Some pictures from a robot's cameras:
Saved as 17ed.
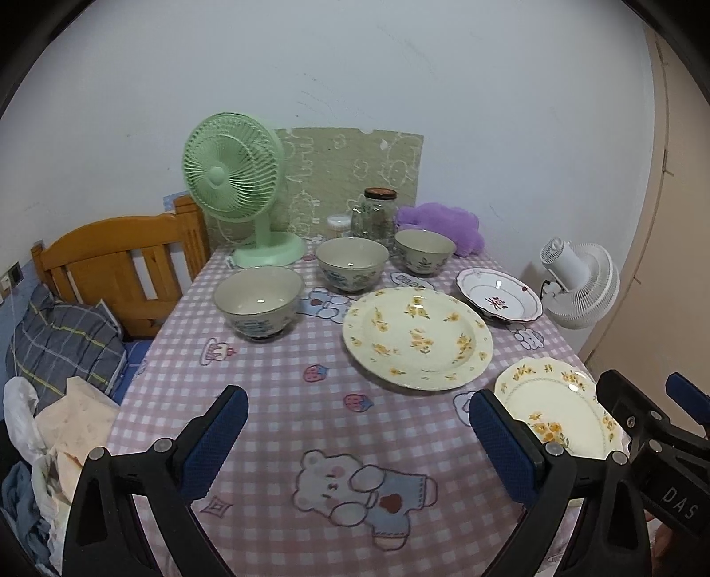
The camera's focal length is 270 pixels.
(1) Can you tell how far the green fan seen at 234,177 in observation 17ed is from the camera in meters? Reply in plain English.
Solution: It's roughly 0.378 meters from the lens.
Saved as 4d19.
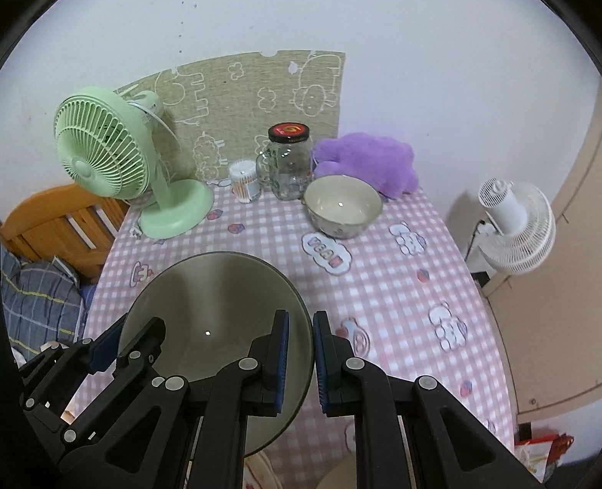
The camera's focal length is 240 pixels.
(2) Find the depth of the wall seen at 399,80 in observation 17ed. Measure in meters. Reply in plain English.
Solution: It's roughly 0.457 meters from the lens.
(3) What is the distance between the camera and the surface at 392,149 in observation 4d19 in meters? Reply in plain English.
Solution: 0.424 meters or so.
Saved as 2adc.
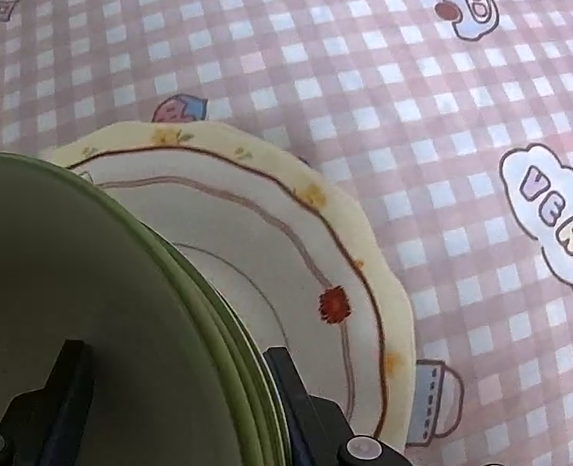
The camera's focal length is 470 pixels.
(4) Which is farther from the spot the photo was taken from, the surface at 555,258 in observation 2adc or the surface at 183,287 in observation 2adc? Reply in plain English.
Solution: That's the surface at 555,258 in observation 2adc.
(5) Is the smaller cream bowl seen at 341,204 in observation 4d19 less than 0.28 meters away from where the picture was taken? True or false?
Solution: False.
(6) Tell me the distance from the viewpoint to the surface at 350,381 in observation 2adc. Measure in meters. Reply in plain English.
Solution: Depth: 0.150 meters.
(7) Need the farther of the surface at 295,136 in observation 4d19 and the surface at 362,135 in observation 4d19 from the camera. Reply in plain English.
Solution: The surface at 362,135 in observation 4d19 sits farther back.
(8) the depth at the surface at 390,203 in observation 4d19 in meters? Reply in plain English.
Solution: That's 0.460 meters.
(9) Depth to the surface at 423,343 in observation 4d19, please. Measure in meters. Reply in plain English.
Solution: Roughly 0.277 meters from the viewpoint.
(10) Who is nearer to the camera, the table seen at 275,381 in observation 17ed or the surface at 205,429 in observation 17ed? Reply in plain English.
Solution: The surface at 205,429 in observation 17ed is closer.
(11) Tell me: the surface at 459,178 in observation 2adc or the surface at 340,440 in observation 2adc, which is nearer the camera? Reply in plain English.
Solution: The surface at 340,440 in observation 2adc is closest.
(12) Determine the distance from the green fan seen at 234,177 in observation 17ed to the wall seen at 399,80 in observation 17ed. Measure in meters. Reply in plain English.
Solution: 0.438 meters or so.
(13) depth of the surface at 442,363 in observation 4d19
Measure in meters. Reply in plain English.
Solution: 0.256 meters from the camera.
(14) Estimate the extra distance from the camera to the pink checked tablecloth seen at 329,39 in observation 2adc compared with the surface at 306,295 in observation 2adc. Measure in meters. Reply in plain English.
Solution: Looks like 0.082 meters.
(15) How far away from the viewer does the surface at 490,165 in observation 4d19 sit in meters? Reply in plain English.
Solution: About 0.527 meters.
